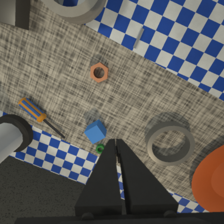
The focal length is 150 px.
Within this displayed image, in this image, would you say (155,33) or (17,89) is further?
(17,89)

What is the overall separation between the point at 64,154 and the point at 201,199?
0.349m

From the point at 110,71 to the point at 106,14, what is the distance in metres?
0.096

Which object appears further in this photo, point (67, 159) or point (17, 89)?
point (67, 159)

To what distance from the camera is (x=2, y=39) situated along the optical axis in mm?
282

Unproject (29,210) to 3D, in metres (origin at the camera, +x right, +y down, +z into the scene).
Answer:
(-0.275, 0.326, 0.488)

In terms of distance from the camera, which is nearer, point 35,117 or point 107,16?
point 107,16

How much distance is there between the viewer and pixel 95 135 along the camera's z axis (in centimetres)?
30.3

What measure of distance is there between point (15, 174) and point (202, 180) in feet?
2.091

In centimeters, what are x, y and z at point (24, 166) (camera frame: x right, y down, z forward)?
(-37.3, 23.2, 62.3)

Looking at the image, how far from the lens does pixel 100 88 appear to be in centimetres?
30.2

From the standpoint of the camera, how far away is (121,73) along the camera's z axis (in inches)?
11.42

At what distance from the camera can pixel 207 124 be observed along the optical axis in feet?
1.031

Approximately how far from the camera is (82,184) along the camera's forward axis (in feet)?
2.178

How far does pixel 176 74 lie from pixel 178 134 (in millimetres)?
129

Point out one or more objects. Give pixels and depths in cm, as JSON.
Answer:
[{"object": "screwdriver", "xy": [36, 113], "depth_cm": 30.5}, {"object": "block", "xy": [95, 131], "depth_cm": 30.0}, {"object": "nut", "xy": [94, 75], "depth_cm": 28.1}]

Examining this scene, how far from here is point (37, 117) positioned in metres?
0.308

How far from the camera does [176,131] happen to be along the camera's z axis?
0.323 m
